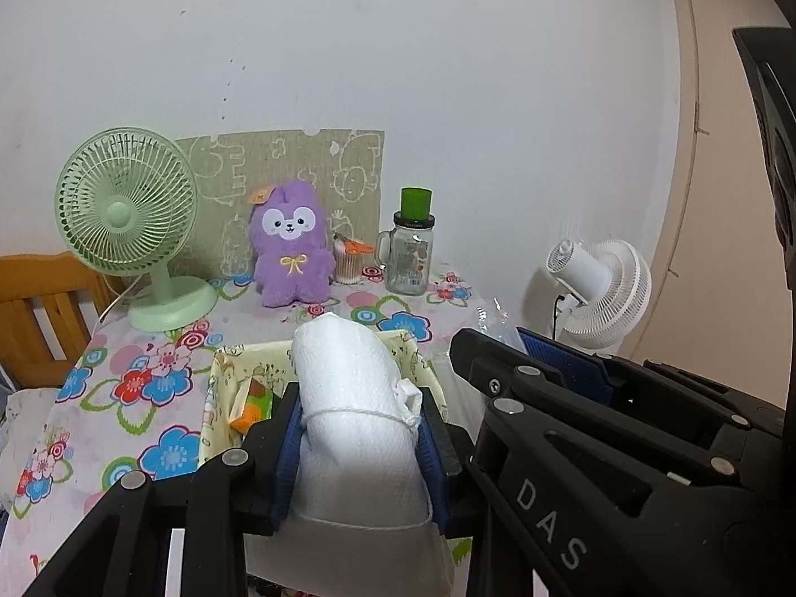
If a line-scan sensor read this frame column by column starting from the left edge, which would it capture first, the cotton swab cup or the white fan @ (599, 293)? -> the cotton swab cup
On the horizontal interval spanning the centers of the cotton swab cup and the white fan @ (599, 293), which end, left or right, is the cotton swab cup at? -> left
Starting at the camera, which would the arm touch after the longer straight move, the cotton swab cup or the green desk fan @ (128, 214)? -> the cotton swab cup
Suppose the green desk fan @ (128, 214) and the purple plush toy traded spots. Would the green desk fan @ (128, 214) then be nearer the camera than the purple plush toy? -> no
